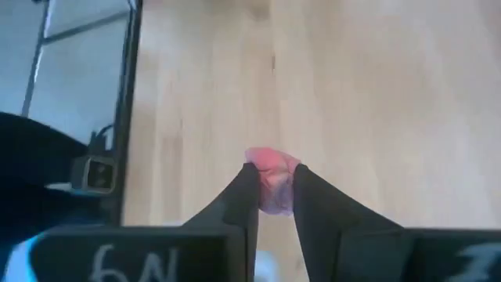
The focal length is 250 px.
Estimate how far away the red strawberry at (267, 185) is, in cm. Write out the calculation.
Real span ~ 2.9 cm
Opposite edges: (264, 211), (273, 149)
Span in the image = sqrt((273 - 264)**2 + (211 - 149)**2) = 63 px
Distance from the camera = focal length * real span / span in the image = 250 * 2.9 / 63 = 11.5 cm
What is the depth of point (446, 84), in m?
0.272
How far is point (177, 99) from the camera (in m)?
0.375
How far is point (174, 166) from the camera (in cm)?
34.4
